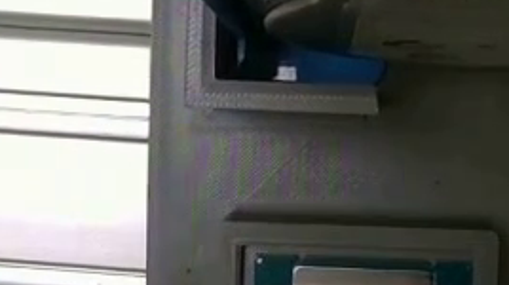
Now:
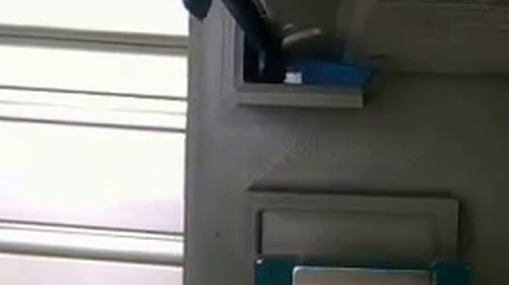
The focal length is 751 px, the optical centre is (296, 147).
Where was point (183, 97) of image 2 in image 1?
[144, 98]
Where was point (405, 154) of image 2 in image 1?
[429, 172]
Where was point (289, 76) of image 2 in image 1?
[281, 72]
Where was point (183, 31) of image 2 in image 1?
[143, 15]
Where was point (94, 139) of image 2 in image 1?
[34, 151]
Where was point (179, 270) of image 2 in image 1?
out of view
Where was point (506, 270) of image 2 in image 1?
out of view
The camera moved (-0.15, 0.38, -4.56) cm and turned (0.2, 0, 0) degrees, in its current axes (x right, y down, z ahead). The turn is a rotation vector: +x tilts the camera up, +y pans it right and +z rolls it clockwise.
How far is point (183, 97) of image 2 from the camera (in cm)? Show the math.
Same point in image 1: (144, 98)
Lens distortion: small
With the camera's turn undone = (144, 98) rotated by (-0.2, 0, 0) degrees = (144, 101)
Disparity in x = 144 - 183 = -39 px
Pixels from centre = 144 - 296 = -152 px
Depth = (focal length * move right - pixels from centre * move ahead) / disparity = (751 * (-0.15) - (-152) * (-4.56)) / (-39) = (-112.65 - 693.12) / (-39) = -805.77 / (-39) = 20.7 cm
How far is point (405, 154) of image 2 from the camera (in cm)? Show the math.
Same point in image 1: (429, 172)
Lens distortion: small
With the camera's turn undone = (429, 172) rotated by (-0.2, 0, 0) degrees = (429, 175)
Disparity in x = 429 - 405 = 24 px
Pixels from centre = 429 - 296 = 133 px
Depth = (focal length * move right - pixels from centre * move ahead) / disparity = (751 * (-0.15) - 133 * (-4.56)) / 24 = (-112.65 - (-606.48)) / 24 = 493.83 / 24 = 20.6 cm
